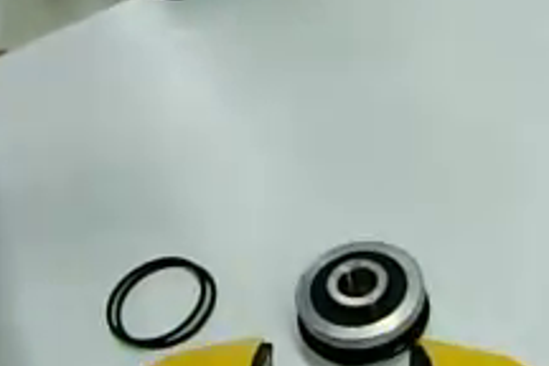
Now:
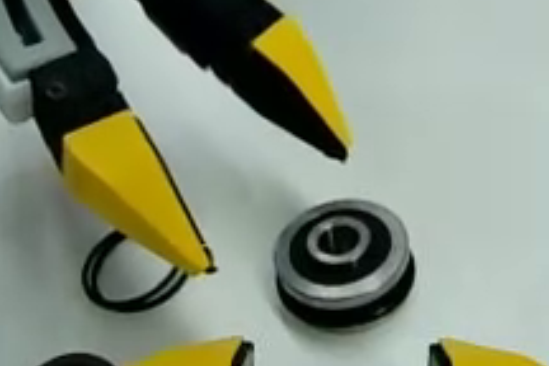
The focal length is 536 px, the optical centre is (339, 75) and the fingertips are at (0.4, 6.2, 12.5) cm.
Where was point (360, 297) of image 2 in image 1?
[379, 338]
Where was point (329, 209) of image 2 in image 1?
[347, 251]
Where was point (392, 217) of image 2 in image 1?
[408, 258]
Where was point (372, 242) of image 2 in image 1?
[389, 285]
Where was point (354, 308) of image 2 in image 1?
[373, 348]
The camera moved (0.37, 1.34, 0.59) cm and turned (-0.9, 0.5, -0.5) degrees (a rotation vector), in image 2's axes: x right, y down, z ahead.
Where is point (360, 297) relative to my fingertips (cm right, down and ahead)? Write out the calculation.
Same point in image 1: (379, 338)
Lens distortion: too large to triangulate
Depth ~ 14.0 cm
Right of the camera ~ 0.6 cm
Down from the camera ~ 6.2 cm
From the fingertips = (right, down, depth) - fingertips = (0.6, 6.2, 14.0) - (0.4, 6.2, 12.5) = (0.2, 0.0, 1.5) cm
Between the fingers? maybe
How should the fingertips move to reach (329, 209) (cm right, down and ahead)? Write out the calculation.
Same point in image 1: (347, 251)
Lens distortion: too large to triangulate
Depth ~ 16.8 cm
Right of the camera = (x - centre x) * depth / focal length = (329 - 339) * 16.8 / 536 = -0.3 cm
Down from the camera = (y - centre y) * depth / focal length = (209 - 75) * 16.8 / 536 = 4.2 cm
From the fingertips = (right, down, depth) - fingertips = (-0.3, 4.2, 16.8) - (0.4, 6.2, 12.5) = (-0.7, -2.0, 4.3) cm
Between the fingers? no
